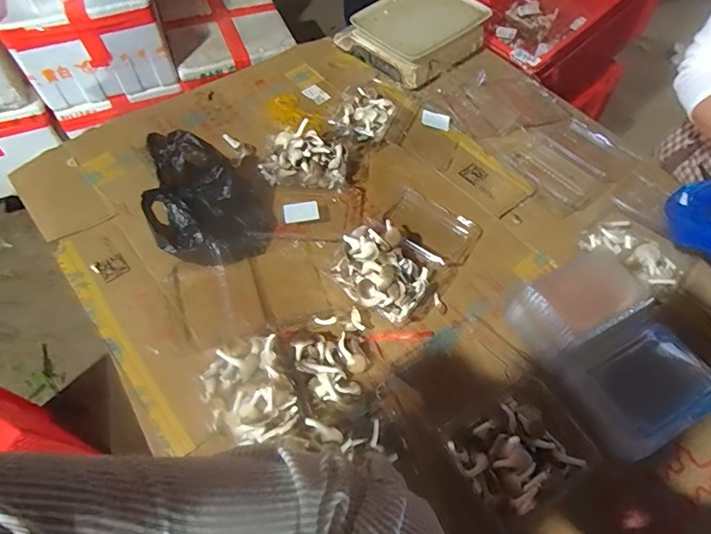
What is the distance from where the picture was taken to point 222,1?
1876mm

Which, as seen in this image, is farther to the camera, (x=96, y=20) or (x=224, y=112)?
(x=96, y=20)

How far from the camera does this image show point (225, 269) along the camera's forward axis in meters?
0.79

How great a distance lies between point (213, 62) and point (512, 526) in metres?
1.68

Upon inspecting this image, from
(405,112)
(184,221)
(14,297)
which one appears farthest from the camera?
(14,297)

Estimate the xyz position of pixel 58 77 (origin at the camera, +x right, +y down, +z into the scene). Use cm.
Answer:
(-95.4, -61.0, 147.8)

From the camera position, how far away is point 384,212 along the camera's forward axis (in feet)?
2.84

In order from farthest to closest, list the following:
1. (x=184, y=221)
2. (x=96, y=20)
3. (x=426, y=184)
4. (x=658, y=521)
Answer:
(x=96, y=20) → (x=426, y=184) → (x=184, y=221) → (x=658, y=521)

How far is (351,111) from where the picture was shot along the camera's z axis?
39.00 inches

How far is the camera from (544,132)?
38.06 inches

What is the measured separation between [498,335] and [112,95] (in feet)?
5.08

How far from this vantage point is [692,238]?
656 mm

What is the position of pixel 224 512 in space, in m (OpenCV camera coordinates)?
(-0.070, 0.131, 0.246)

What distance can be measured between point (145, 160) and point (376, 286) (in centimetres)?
54.5

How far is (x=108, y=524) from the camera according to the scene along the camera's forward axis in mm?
205

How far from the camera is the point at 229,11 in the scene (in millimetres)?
1806

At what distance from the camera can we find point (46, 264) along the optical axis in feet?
5.78

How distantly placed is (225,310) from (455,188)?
48.2cm

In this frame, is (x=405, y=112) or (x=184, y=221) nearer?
(x=184, y=221)

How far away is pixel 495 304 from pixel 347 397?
28.7cm

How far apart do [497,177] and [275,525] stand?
2.605 feet

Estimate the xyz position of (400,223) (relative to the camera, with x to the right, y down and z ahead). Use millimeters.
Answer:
(84, -81, 855)
